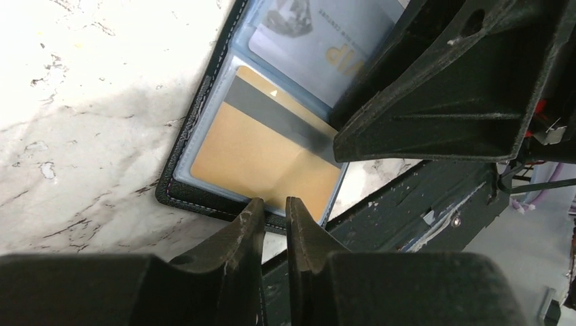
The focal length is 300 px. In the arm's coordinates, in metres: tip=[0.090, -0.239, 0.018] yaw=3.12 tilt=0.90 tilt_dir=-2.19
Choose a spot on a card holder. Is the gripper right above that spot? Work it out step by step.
Card holder: at (178, 190)
Where the gripper would land: (268, 200)
Offset right in the image ~ -0.045 m
Offset up in the image ~ 0.011 m
Image right, in the arm's axes = (cos(yaw), sin(yaw)) = (cos(3.12), sin(3.12)) = (-1.000, 0.022)
Image up, in the arm's axes = (-sin(yaw), cos(yaw)) = (-0.022, -1.000)
Move = offset right * image right + offset up * image up = -0.045 * (-1.000, 0.022) + 0.011 * (-0.022, -1.000) = (0.045, -0.012) m
Goal = tip + move = (0.090, -0.239) + (0.045, -0.012) = (0.135, -0.251) m
Length of the move = sqrt(0.045**2 + (-0.012)**2) = 0.047 m
Lined up (within 0.02 m)? 0.047 >= 0.02, so no
